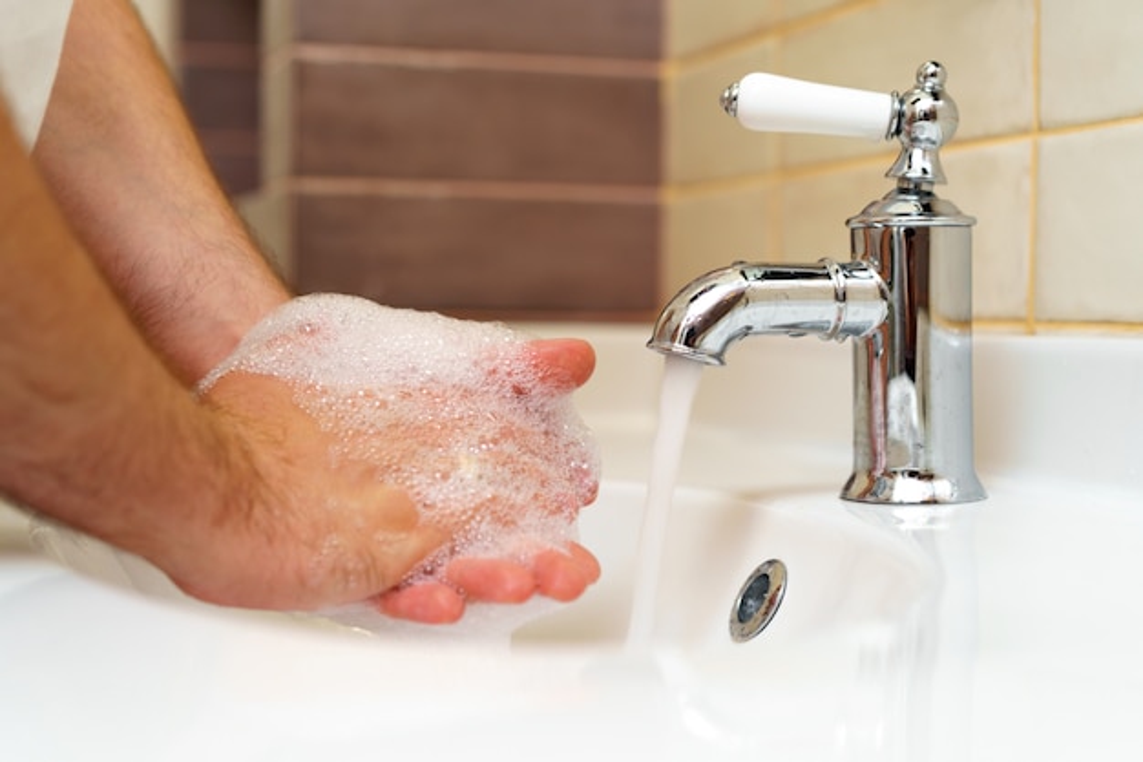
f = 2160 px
Prompt: Work out how far the chrome drain cover at 758,600 is from the faucet spout at 769,307. Reply in plain English.
Response: The straight-line distance between the chrome drain cover at 758,600 and the faucet spout at 769,307 is 10.8 centimetres.

Prompt: Estimate the physical length of the chrome drain cover from the picture. Reply in plain English.
Response: From one end to the other, the chrome drain cover is roughly 3.2 centimetres.

Prompt: 3.7 centimetres wide hole, the faucet spout pass or not
(Y/N)
Response: Y

